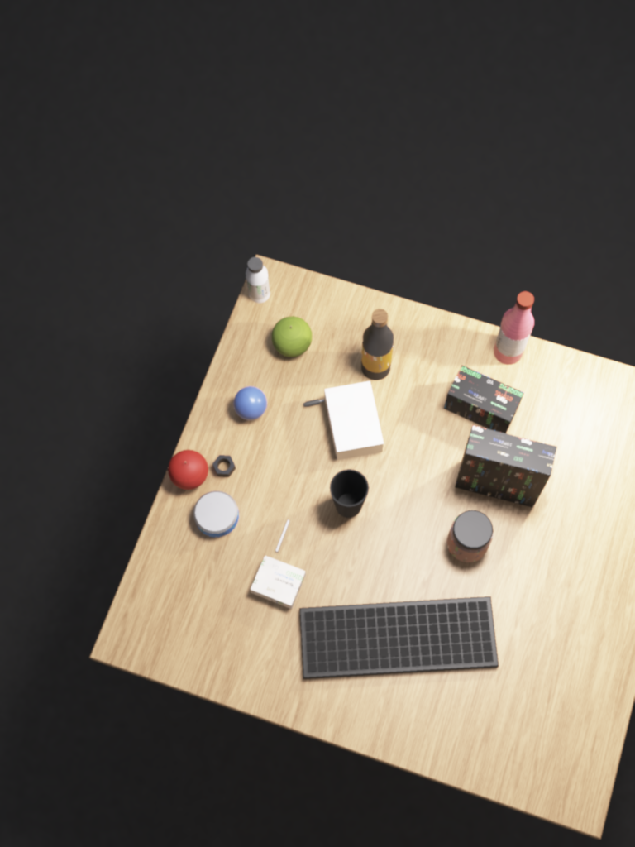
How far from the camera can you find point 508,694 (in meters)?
2.07

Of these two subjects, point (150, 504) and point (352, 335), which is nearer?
point (352, 335)

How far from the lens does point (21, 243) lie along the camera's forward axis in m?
3.35

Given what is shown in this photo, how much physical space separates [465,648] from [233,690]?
43.2 centimetres

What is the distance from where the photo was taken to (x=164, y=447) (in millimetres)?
3116

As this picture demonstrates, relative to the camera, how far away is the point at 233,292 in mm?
3285

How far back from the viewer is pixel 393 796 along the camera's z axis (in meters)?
2.78

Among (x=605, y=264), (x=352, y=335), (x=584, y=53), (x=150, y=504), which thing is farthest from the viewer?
(x=584, y=53)

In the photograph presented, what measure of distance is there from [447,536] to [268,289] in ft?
2.05

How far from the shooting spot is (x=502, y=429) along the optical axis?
2223mm

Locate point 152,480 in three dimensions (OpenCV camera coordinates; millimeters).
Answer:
(-448, 154, 3083)

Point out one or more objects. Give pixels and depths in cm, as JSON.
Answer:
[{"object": "box", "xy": [353, 420], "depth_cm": 221.0}, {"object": "bottle", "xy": [377, 346], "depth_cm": 215.6}]

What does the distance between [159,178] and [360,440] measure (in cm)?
156.0

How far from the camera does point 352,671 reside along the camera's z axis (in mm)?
2072

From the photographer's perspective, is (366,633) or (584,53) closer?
(366,633)

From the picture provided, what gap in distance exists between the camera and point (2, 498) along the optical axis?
10.075ft

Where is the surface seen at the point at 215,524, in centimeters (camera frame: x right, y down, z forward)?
(-19.4, 19.2, 215.5)

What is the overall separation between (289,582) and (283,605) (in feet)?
0.16
